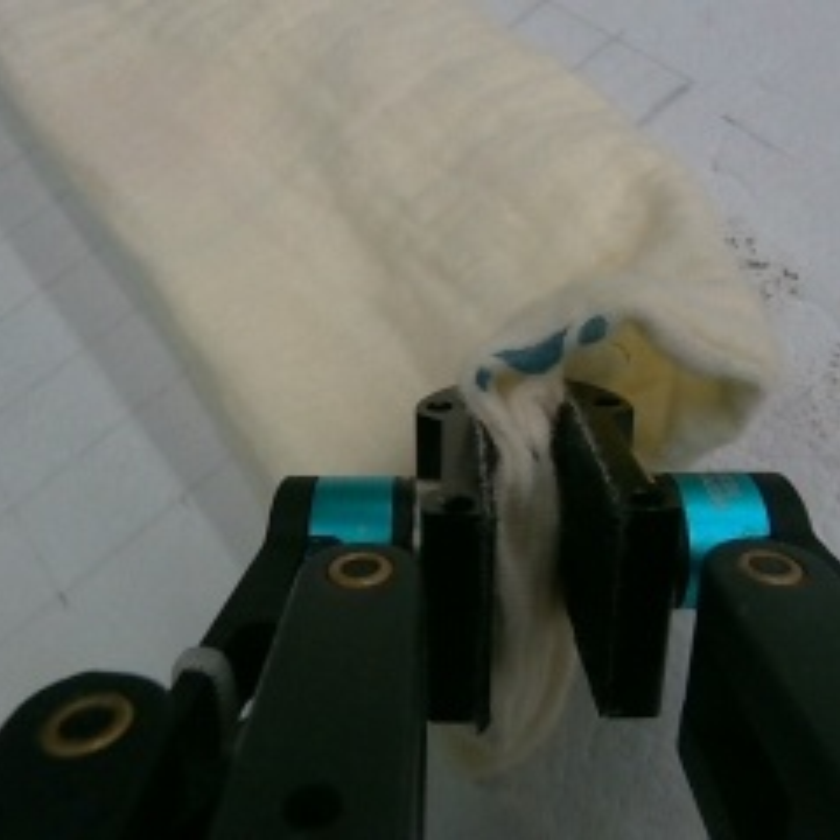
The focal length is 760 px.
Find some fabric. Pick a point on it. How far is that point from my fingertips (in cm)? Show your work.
Where the fingertips would meet: at (496, 463), depth ≈ 11.2 cm
Fabric: at (397, 218), depth ≈ 12.8 cm
Forward = object depth - fingertip depth = 12.8 - 11.2 = 1.6 cm
Right of the fingertips ≈ -1.5 cm
Down from the fingertips ≈ -4.0 cm
Distance = √(forward² + right² + down²) = √(1.6² + (-1.5)² + (-4.0)²) = 4.6 cm
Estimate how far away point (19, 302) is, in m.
0.15
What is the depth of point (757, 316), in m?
0.11
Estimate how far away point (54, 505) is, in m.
0.13
